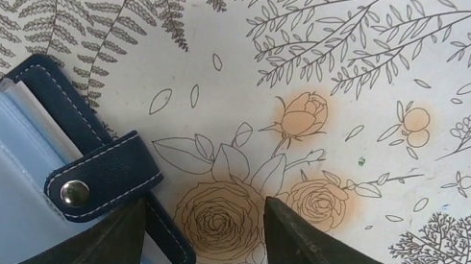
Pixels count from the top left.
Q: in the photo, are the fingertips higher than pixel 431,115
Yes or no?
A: no
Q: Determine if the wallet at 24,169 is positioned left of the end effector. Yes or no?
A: yes
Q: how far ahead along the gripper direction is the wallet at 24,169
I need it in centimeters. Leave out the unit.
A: 0.6
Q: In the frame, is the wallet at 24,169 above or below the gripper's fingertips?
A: above
